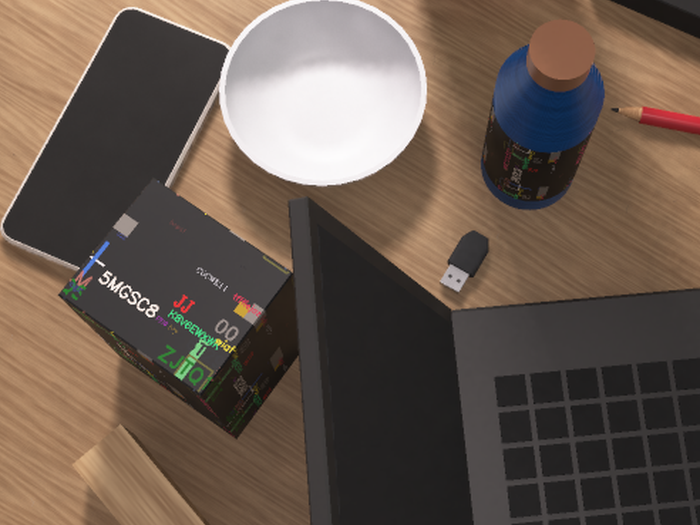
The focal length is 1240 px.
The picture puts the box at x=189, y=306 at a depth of 54.4cm.
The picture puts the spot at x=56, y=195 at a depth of 68.8cm.
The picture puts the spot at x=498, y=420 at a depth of 64.2cm.
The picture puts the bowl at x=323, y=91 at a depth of 70.6cm.
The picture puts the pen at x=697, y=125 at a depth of 68.7cm.
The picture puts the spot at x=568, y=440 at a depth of 63.8cm.
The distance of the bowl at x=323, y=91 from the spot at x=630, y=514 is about 28.7cm.
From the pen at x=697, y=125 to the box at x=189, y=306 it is 31.7cm.
